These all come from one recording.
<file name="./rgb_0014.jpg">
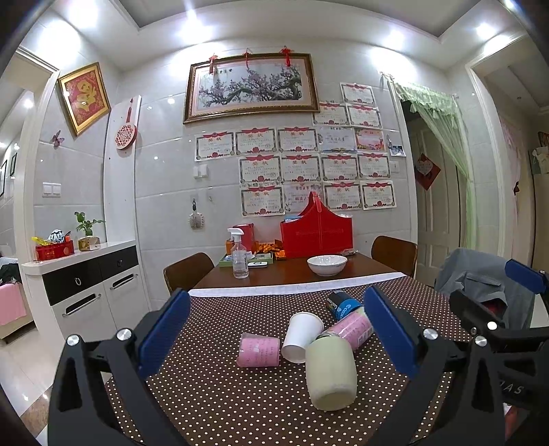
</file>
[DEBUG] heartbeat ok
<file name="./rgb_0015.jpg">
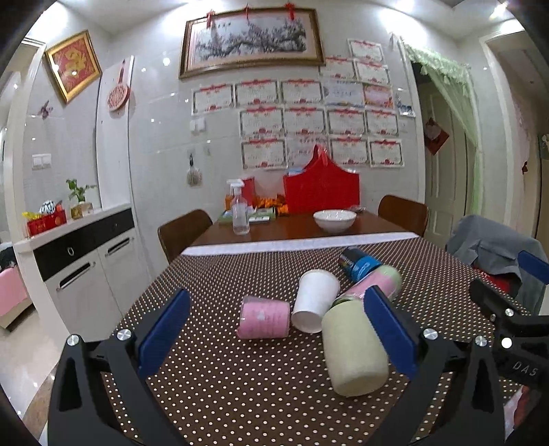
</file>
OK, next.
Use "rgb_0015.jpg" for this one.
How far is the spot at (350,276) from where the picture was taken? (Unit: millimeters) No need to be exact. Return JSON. {"result_mm": 411}
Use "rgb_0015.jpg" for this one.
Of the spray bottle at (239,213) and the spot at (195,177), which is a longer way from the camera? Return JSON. {"result": "spot at (195,177)"}
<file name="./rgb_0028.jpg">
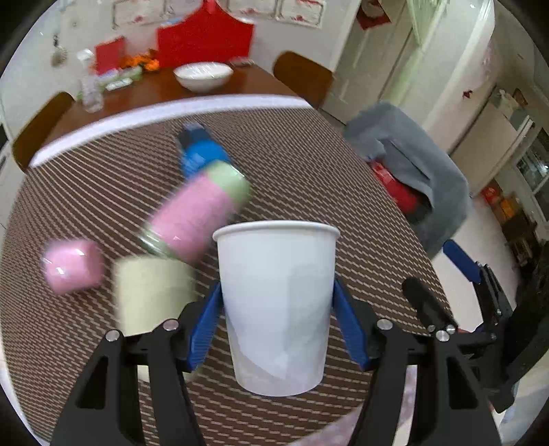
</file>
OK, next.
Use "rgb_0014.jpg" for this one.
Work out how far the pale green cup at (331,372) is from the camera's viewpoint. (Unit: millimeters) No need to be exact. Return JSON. {"result_mm": 229}
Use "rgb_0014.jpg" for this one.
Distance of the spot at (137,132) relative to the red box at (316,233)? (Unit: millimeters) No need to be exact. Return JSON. {"result_mm": 1545}
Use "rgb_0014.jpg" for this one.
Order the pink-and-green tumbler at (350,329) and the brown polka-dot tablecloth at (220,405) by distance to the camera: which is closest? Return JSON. {"result": "brown polka-dot tablecloth"}
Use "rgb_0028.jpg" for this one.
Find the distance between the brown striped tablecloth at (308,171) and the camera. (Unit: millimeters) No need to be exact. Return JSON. {"result_mm": 367}
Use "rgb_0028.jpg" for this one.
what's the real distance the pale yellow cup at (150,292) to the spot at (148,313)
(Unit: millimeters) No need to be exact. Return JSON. {"result_mm": 18}
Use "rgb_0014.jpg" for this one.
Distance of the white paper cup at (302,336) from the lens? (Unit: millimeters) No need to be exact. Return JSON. {"result_mm": 349}
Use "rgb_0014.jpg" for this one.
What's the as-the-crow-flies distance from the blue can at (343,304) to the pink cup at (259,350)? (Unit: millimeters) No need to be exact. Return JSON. {"result_mm": 224}
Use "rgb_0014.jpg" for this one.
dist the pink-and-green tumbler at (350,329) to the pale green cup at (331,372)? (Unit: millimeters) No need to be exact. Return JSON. {"result_mm": 121}
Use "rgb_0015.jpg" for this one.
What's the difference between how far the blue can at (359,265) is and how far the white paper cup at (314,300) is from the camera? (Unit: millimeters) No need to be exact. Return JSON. {"result_mm": 90}
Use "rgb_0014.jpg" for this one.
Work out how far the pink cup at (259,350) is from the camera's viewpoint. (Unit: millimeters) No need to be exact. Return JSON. {"result_mm": 321}
